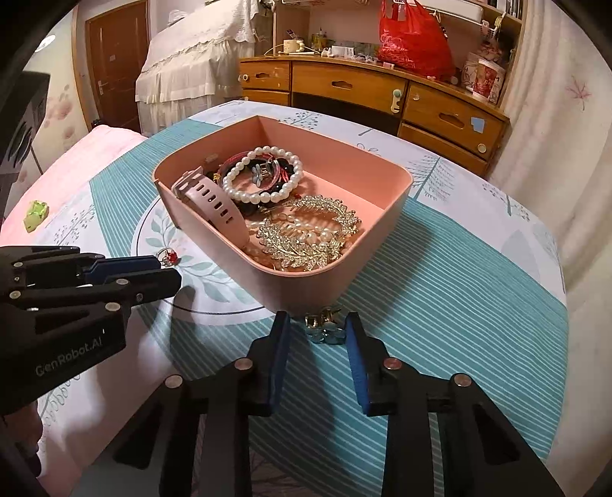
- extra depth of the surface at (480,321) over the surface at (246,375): 6 cm.
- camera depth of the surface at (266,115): 33 cm.
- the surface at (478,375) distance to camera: 11 cm.
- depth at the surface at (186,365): 11 cm.
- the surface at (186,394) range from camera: 6 cm.
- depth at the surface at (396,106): 64 cm.
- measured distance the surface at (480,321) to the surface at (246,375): 15 cm.
